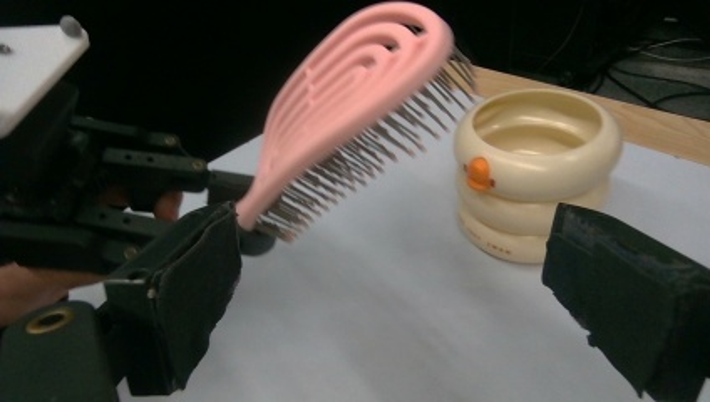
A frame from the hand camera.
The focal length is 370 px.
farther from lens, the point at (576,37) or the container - the point at (576,37)
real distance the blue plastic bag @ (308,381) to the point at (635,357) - not in frame
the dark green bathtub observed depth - not in this picture
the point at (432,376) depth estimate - 23.0 cm
